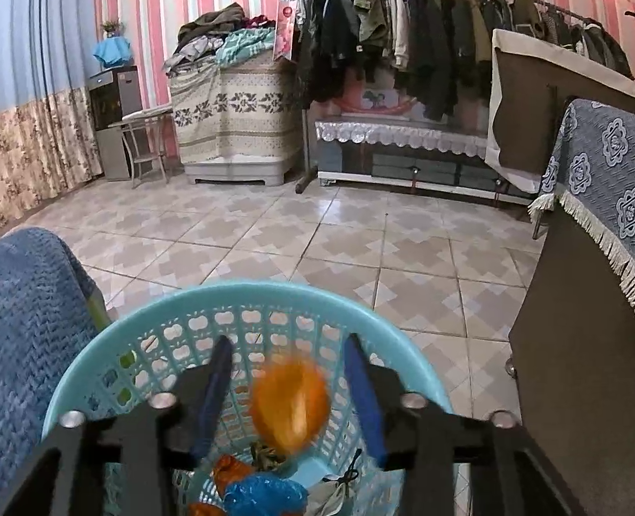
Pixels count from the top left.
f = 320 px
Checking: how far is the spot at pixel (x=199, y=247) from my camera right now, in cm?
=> Around 132.5 centimetres.
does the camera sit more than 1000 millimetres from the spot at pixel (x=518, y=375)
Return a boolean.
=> false
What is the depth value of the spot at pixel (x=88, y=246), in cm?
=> Close to 135.7 centimetres.
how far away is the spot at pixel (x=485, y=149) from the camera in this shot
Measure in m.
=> Estimated at 1.556 metres.
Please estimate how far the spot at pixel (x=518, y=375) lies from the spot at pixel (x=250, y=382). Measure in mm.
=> Around 702 millimetres.
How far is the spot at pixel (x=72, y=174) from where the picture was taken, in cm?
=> 215.5 centimetres from the camera.
